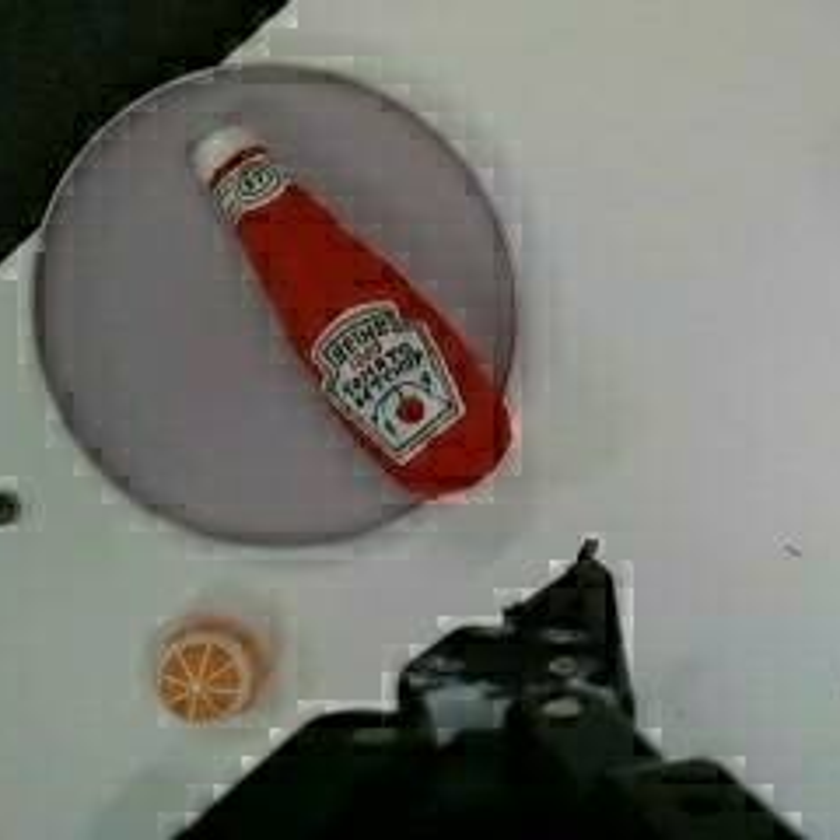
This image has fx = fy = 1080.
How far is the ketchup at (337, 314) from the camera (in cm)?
51.4
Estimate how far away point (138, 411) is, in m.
0.547
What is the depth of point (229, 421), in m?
0.550
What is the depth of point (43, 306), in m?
0.542
